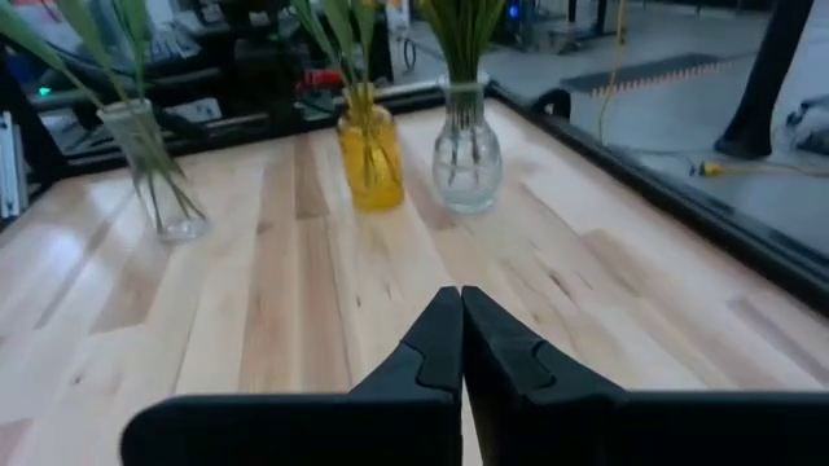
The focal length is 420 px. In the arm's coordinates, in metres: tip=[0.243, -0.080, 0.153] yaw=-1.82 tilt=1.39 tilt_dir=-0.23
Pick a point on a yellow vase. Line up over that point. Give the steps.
Yellow vase: pixel (369, 163)
Where the gripper would land: below the picture
Gap right in the picture: about -0.072 m
Gap up in the picture: about 0.332 m
Picture right, in the arm's axes = (cos(yaw), sin(yaw)) = (cos(-1.82), sin(-1.82)) = (-0.247, -0.969)
Picture up, in the arm's axes = (-sin(yaw), cos(yaw)) = (0.969, -0.247)
Move = gap right * picture right + gap up * picture up = -0.072 * (-0.247, -0.969) + 0.332 * (0.969, -0.247) = (0.339, -0.012) m
Goal = tip + move = (0.243, -0.080) + (0.339, -0.012) = (0.582, -0.092) m
Length of the move = sqrt(0.339^2 + (-0.012)^2) = 0.339 m
Lined up before the move (within 0.02 m)? 0.339 >= 0.02, so no
